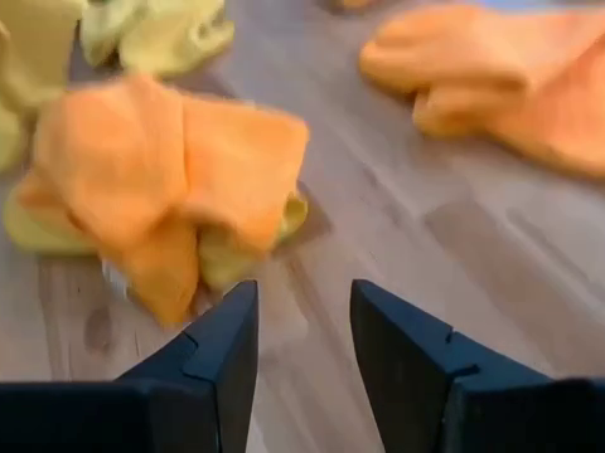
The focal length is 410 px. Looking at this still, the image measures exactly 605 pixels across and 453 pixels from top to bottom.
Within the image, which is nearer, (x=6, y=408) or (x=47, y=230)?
(x=6, y=408)

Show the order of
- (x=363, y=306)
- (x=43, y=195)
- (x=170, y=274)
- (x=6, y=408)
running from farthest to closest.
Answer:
(x=43, y=195) → (x=170, y=274) → (x=363, y=306) → (x=6, y=408)

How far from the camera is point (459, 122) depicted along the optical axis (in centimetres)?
27.5

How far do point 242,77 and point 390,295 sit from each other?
32.7cm

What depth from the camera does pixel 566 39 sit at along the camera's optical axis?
0.913 ft

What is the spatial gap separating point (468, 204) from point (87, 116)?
0.231m

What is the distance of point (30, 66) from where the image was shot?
32.6 centimetres

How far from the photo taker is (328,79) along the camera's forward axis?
1.160 ft

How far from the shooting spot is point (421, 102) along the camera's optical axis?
0.289 metres

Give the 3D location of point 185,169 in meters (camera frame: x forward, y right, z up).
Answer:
(0.218, -0.063, 0.031)

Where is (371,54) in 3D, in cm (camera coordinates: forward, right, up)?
(33.7, 5.5, 14.0)

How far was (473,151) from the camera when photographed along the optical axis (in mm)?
282

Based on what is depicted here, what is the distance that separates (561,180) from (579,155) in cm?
1.7

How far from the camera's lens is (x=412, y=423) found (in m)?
0.072

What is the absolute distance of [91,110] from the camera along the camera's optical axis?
9.02 inches

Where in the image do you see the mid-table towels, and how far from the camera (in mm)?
[163,189], 204 mm

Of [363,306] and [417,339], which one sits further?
[363,306]

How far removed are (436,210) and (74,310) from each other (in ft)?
0.753
